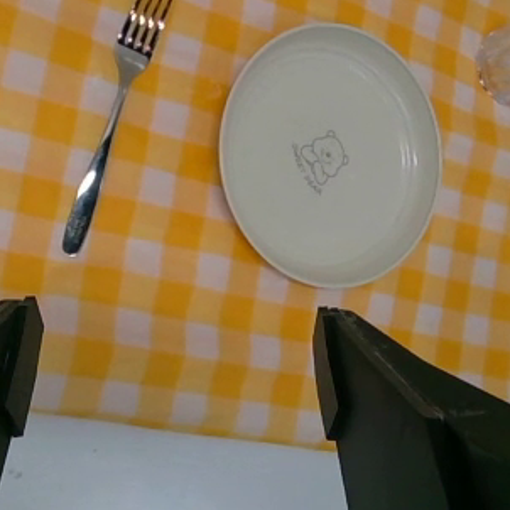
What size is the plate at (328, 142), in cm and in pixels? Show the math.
Real size ≈ 19.8 cm
Edge pixels: (330, 24), (330, 286)
Size in pixels = 286 - 24 = 262 px
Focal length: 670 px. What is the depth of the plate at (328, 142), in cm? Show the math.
Distance = focal length * real size / size in pixels = 670 * 19.8 / 262 = 50.6 cm
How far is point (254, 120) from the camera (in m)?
0.489
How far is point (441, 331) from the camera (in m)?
0.562
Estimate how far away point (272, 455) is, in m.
0.503
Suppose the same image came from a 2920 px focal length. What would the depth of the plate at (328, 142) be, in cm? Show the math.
Distance = focal length * real size / size in pixels = 2920 * 19.8 / 262 = 220.7 cm
